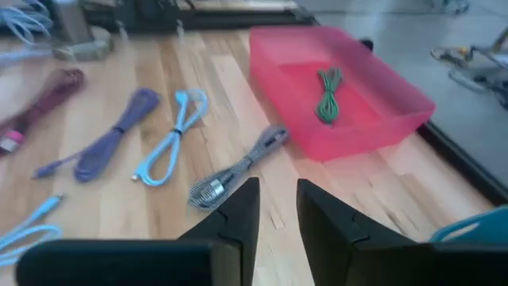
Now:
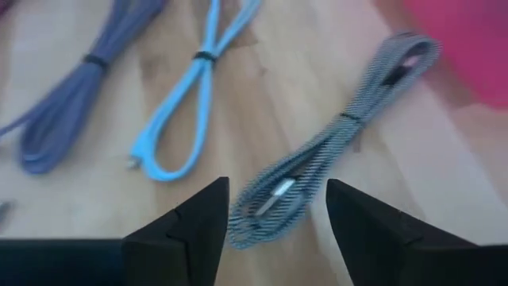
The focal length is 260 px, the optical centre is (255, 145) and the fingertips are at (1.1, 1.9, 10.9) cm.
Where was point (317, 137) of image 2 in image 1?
[229, 166]
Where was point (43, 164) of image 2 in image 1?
[88, 176]
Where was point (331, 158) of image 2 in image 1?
[237, 173]
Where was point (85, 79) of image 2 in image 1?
[113, 137]
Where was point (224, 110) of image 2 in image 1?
[184, 157]
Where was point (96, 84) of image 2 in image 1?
[118, 140]
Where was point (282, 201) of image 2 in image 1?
[212, 188]
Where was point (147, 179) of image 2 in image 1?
[142, 185]
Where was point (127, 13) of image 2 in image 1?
[135, 108]
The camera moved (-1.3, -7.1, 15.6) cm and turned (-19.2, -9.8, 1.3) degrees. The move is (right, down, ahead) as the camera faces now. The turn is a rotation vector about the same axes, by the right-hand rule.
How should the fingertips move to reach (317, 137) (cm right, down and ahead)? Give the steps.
Same point in image 1: (229, 166)
Lens distortion: small
Without the rotation = (229, 166) rotated by (19.2, 9.8, -1.3) degrees = (273, 77)
Parallax in y = 77 - 137 = -60 px
Pixels from centre = 77 - 145 = -68 px
Depth = (focal length * move down - pixels from centre * move ahead) / parallax = (260 * (-7.1) - (-68) * 15.6) / (-60) = (-1846 - (-1060.8)) / (-60) = -785.2 / (-60) = 13.1 cm
Right of the camera = (x - centre x) * depth / focal length = (317 - 255) * 13.1 / 260 = 3.1 cm
Down from the camera = (y - centre y) * depth / focal length = (137 - 145) * 13.1 / 260 = -0.4 cm
Offset = (right, down, depth) - fingertips = (3.1, -0.4, 13.1) - (1.1, 1.9, 10.9) = (2.0, -2.3, 2.2) cm
Would closing now pinch that exact spot? no
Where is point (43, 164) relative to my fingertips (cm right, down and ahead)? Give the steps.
Same point in image 1: (88, 176)
Lens distortion: small
Without the rotation = (88, 176) rotated by (19.2, 9.8, -1.3) degrees = (143, 92)
Parallax in x = 143 - 43 = 100 px
Pixels from centre = 143 - 255 = -112 px
Depth = (focal length * move right - pixels from centre * move ahead) / parallax = (260 * (-1.3) - (-112) * 15.6) / 100 = (-338 - (-1747.2)) / 100 = 1409.2 / 100 = 14.1 cm
Right of the camera = (x - centre x) * depth / focal length = (43 - 255) * 14.1 / 260 = -11.5 cm
Down from the camera = (y - centre y) * depth / focal length = (164 - 145) * 14.1 / 260 = 1.0 cm
Offset = (right, down, depth) - fingertips = (-11.5, 1.0, 14.1) - (1.1, 1.9, 10.9) = (-12.6, -0.9, 3.2) cm
Would closing now pinch that exact spot? no
